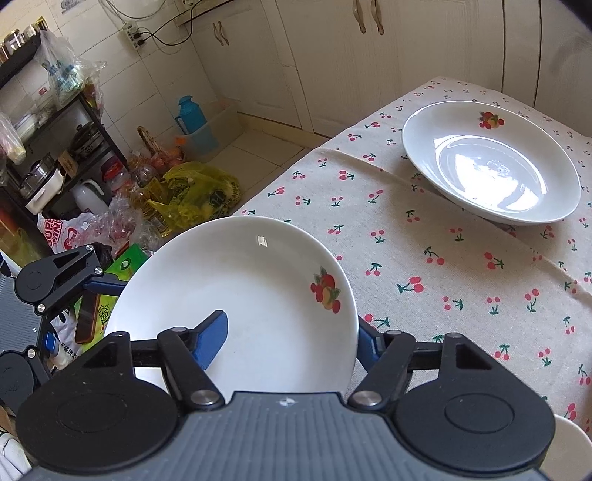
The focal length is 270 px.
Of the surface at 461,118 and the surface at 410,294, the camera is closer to the surface at 410,294.
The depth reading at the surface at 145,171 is 110.1 centimeters.
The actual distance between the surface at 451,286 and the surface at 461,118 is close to 19.9 centimeters.
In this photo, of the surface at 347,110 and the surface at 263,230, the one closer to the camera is the surface at 263,230.
